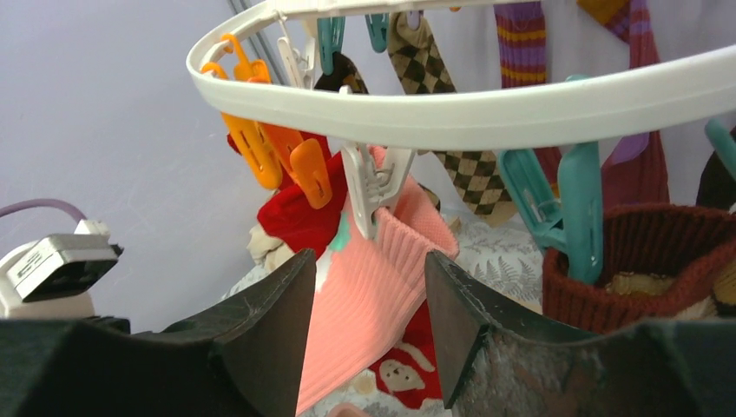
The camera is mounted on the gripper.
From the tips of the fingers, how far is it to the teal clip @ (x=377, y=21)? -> about 29.3 centimeters
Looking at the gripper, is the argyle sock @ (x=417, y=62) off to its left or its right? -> right
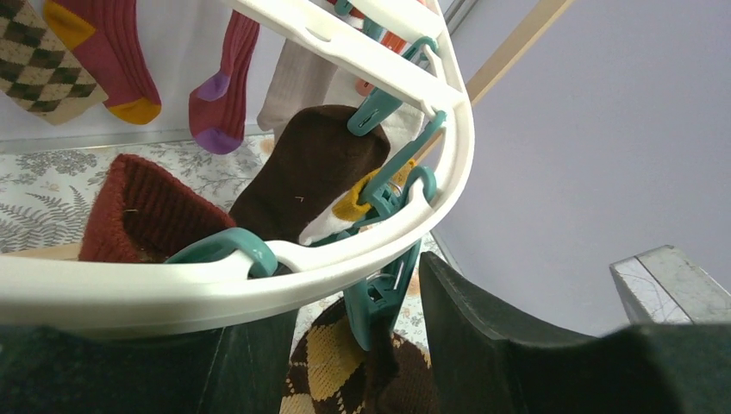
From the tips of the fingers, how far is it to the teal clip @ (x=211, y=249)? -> about 7.4 centimeters
